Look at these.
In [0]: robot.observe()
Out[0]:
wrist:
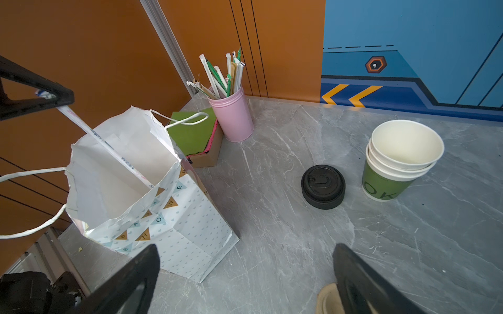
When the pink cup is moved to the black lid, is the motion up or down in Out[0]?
down
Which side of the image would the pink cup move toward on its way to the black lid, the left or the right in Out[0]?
right
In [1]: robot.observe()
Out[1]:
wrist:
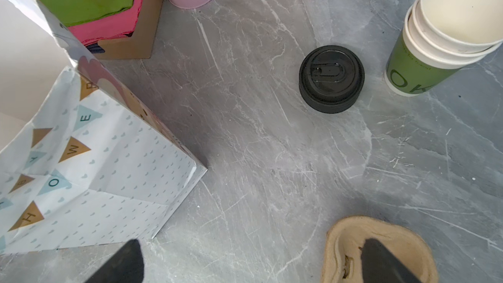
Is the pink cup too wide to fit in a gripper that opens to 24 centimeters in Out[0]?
no
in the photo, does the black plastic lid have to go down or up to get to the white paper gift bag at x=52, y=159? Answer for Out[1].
down
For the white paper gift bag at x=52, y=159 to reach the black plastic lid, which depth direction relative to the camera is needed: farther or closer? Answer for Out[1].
farther
